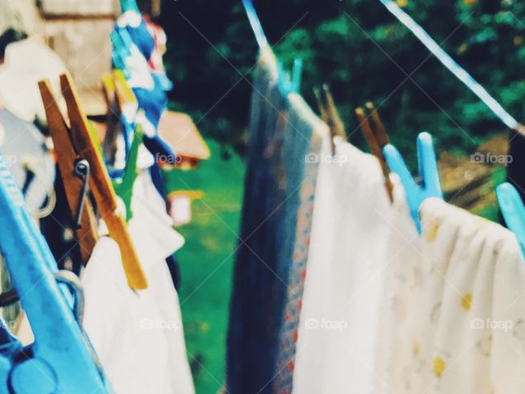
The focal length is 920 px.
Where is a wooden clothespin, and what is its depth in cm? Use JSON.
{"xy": [98, 180], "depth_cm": 25.4}
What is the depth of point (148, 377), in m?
0.23
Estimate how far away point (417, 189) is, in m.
0.26
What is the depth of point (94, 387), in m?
0.18
